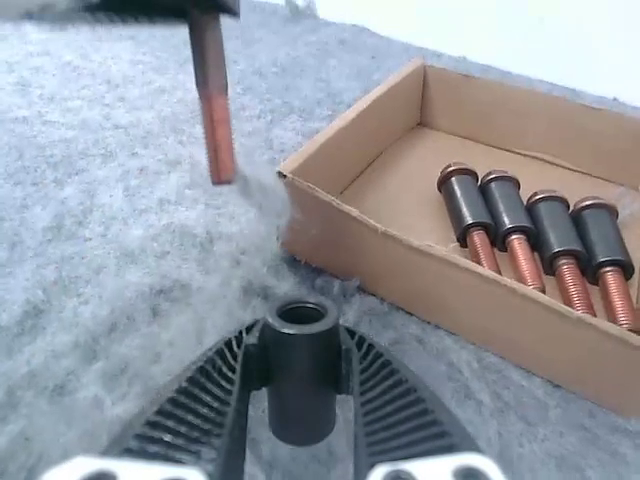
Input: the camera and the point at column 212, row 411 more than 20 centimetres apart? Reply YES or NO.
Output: NO
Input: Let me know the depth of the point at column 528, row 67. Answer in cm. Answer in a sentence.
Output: Relative to the camera, the point at column 528, row 67 sits at a depth of 39 centimetres.
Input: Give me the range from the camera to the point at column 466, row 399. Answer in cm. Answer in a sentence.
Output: From where the picture was taken, the point at column 466, row 399 is about 16 centimetres away.
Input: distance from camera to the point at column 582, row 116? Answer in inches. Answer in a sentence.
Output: The camera sees the point at column 582, row 116 at a depth of 10 inches.
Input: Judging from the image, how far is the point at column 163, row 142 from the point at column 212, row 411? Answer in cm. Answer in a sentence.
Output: In the real scene, the point at column 163, row 142 and the point at column 212, row 411 are separated by 21 centimetres, point to point.
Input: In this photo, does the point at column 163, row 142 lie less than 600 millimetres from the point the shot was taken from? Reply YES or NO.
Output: YES
